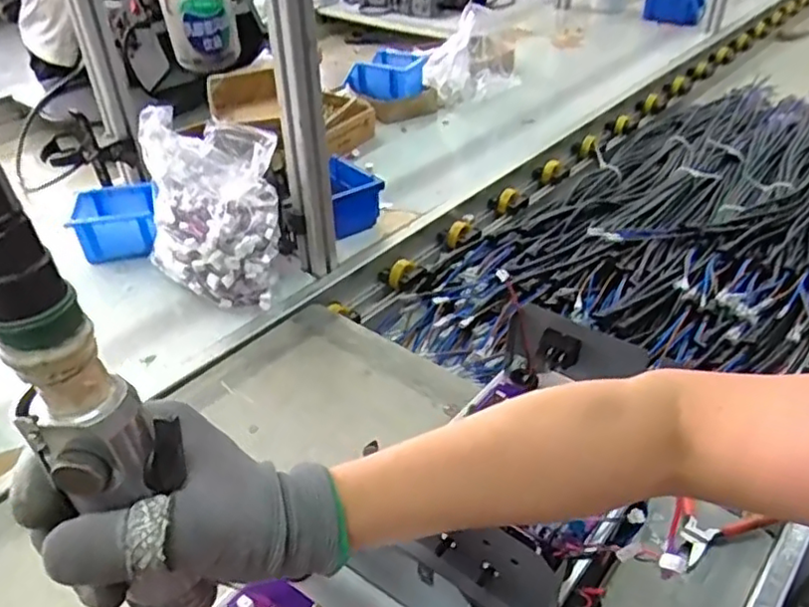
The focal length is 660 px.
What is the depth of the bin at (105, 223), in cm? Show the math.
Edges: (66, 225), (155, 224)
Actual span ≈ 13.2 cm
Span in the image = √((155 − 66)² + (225 − 224)²) = 89 px
Distance = focal length × actual span / span in the image = 660 × 13.2 / 89 = 97.9 cm
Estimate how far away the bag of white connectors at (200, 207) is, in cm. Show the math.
Edges: (216, 122), (224, 307)
Actual span ≈ 23.8 cm
Span in the image = √((224 − 216)² + (307 − 122)²) = 185 px
Distance = focal length × actual span / span in the image = 660 × 23.8 / 185 = 84.9 cm
